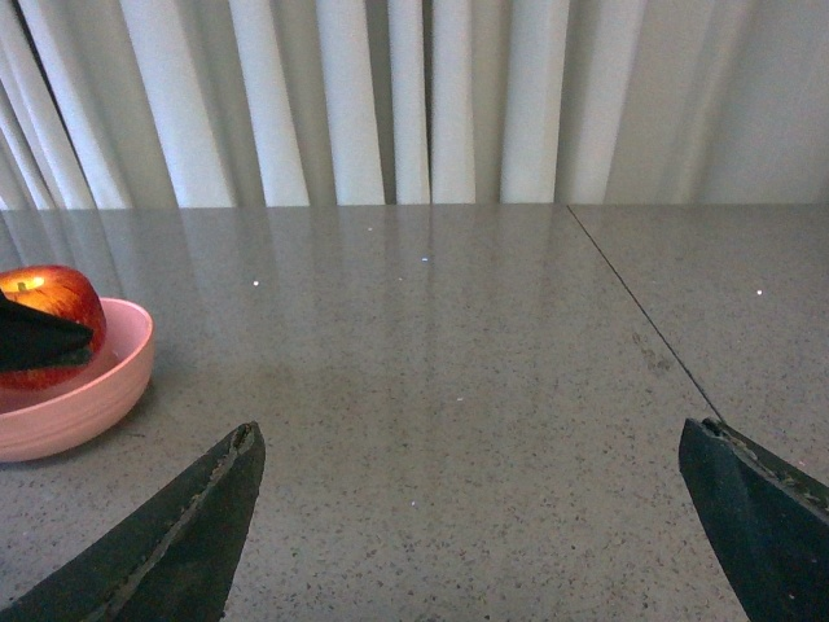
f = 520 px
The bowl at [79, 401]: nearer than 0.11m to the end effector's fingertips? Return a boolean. False
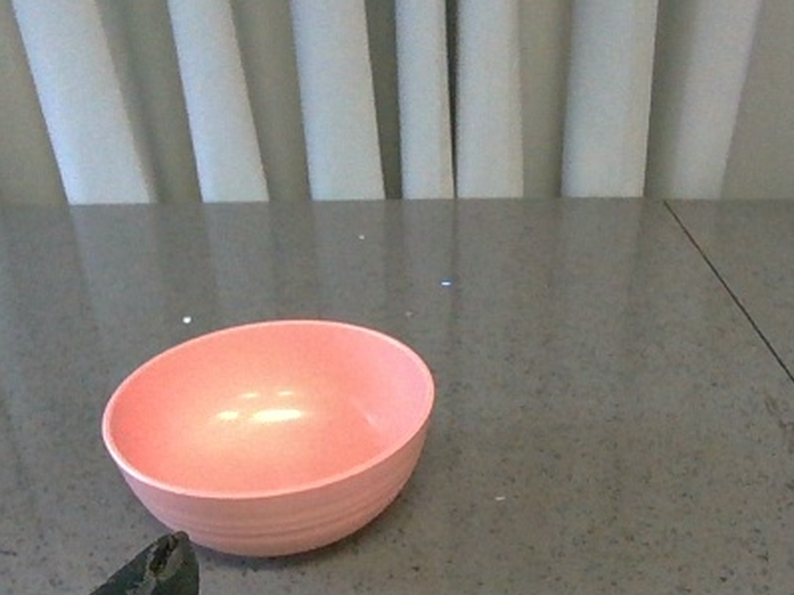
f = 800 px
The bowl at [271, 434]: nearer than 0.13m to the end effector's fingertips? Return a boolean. False
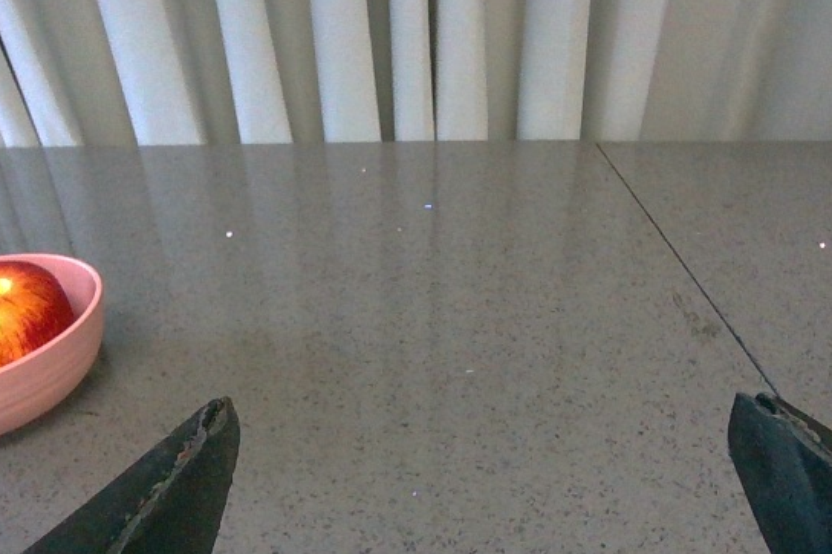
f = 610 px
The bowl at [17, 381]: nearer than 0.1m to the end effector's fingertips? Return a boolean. False
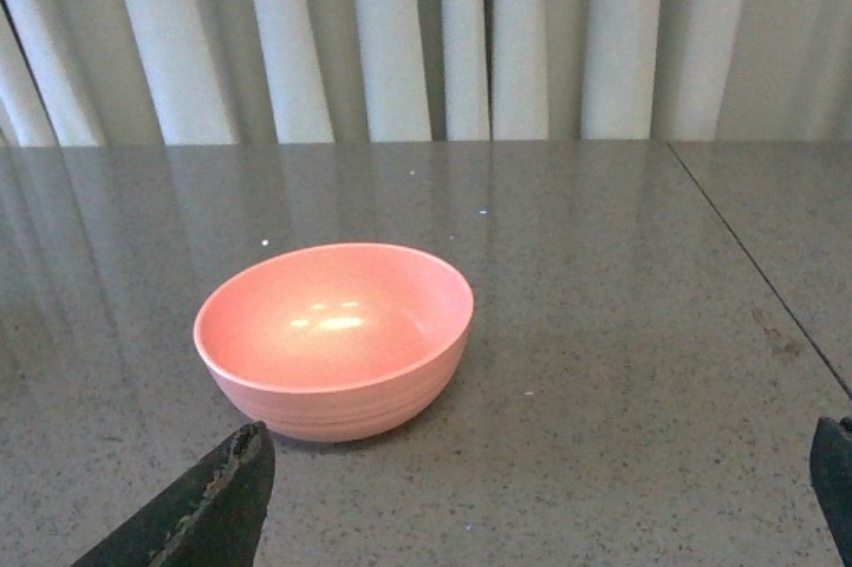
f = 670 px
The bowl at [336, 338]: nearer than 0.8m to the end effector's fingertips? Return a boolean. True
